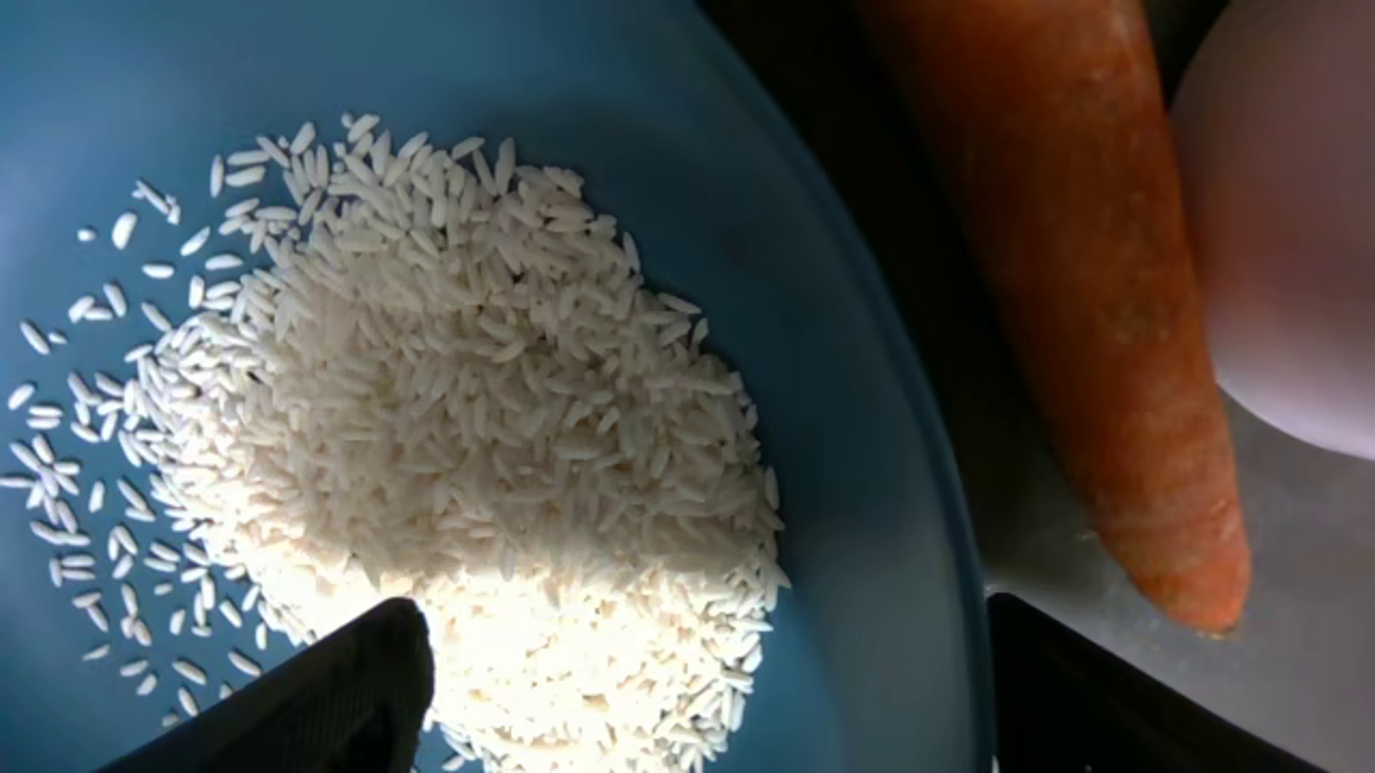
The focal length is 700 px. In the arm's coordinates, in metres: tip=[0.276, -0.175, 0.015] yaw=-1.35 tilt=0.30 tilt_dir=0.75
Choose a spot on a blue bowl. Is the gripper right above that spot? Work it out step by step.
Blue bowl: at (145, 84)
Spot straight below the gripper: (701, 585)
Offset right in the image ~ -0.090 m
Offset up in the image ~ 0.077 m
Image right, in the arm's axes = (cos(yaw), sin(yaw)) = (cos(-1.35), sin(-1.35)) = (0.219, -0.976)
Image up, in the arm's axes = (-sin(yaw), cos(yaw)) = (0.976, 0.219)
Move = offset right * image right + offset up * image up = -0.090 * (0.219, -0.976) + 0.077 * (0.976, 0.219) = (0.055, 0.105) m
Goal = tip + move = (0.276, -0.175) + (0.055, 0.105) = (0.331, -0.070) m
Length of the move = sqrt(0.055**2 + 0.105**2) = 0.119 m
Lined up (within 0.02 m)? 0.119 >= 0.02, so no
